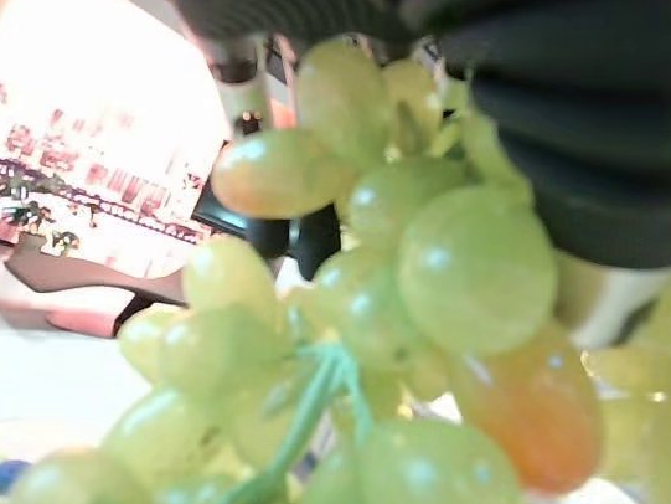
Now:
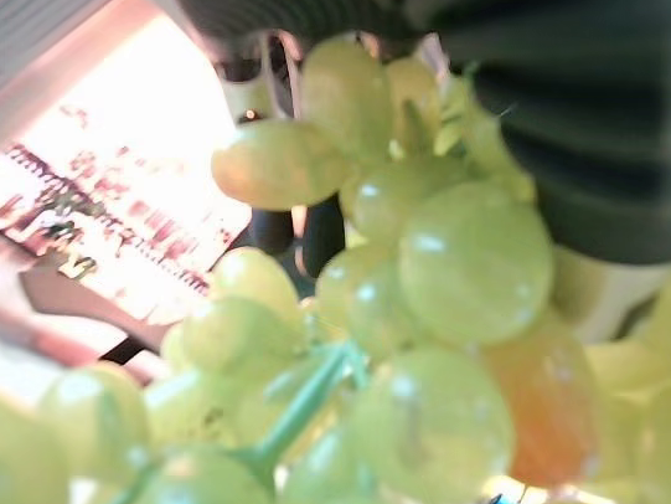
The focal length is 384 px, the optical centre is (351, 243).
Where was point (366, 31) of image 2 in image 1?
on the gripper
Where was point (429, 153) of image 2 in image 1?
moved
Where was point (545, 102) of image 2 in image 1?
on the gripper
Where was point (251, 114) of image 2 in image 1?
on the gripper
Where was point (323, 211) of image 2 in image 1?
on the gripper
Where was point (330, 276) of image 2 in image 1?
on the gripper
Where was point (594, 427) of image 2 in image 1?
on the gripper
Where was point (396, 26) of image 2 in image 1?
on the gripper
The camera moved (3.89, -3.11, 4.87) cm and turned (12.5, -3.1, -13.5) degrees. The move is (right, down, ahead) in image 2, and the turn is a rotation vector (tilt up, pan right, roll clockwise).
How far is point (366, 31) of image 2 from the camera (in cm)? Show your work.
In image 1: it moves with the camera, so can't triangulate
Estimated depth ≈ 6.3 cm
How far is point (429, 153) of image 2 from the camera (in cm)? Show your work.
In image 1: it moved, so can't triangulate
Estimated depth ≈ 7.6 cm
